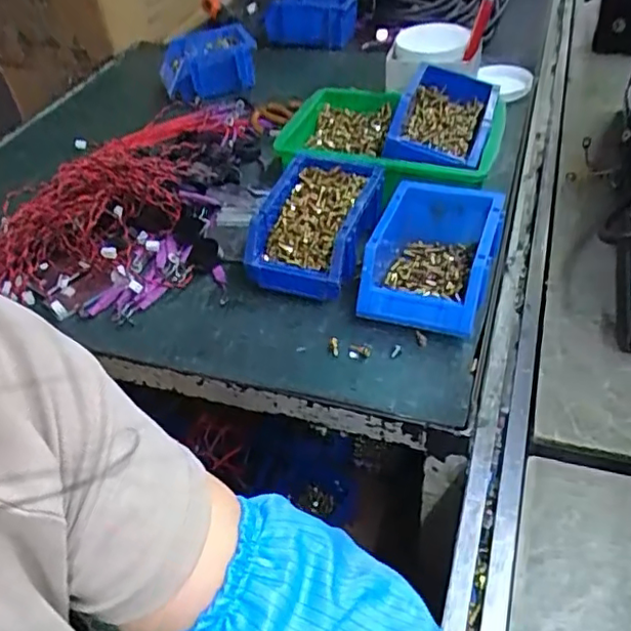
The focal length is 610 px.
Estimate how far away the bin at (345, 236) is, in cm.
65.7
